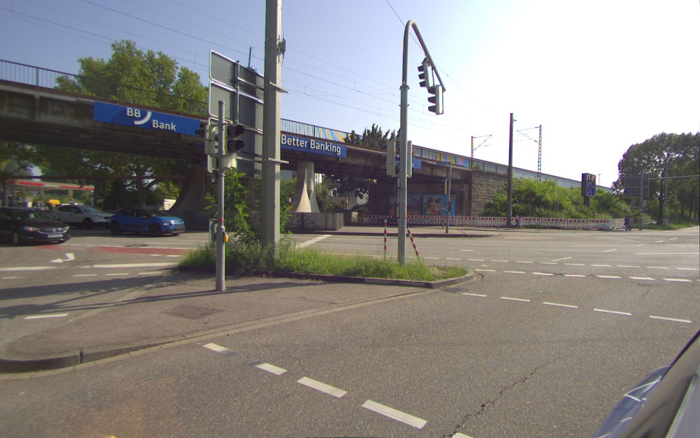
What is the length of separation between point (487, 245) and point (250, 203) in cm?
1079

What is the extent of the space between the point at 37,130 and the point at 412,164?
87.4ft

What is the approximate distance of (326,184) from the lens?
50080 millimetres

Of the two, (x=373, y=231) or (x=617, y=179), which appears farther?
(x=617, y=179)

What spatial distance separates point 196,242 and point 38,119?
44.1ft

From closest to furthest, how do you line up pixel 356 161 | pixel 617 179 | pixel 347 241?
pixel 347 241, pixel 356 161, pixel 617 179

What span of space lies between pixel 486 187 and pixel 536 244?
93.4 ft

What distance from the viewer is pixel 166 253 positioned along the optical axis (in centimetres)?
1199

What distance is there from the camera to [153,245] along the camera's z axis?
14683mm

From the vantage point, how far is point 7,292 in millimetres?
6782

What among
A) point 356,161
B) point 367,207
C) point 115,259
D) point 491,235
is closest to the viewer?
point 115,259

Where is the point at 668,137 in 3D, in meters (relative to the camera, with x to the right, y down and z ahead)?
(44.80, -10.34, 50.12)

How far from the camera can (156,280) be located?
7883 mm

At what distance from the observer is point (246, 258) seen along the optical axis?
8.75 meters

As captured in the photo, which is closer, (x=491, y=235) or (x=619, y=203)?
(x=491, y=235)

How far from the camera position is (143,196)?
177 feet

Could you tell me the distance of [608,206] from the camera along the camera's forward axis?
48.7m

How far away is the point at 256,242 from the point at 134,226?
13521mm

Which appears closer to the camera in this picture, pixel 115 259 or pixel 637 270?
pixel 637 270

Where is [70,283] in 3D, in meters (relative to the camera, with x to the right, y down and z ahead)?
(-5.76, 1.38, 7.60)

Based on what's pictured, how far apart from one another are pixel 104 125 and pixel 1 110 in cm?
386

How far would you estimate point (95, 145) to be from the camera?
921 inches

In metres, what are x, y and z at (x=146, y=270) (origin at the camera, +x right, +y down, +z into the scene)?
(-5.01, 1.35, 9.10)
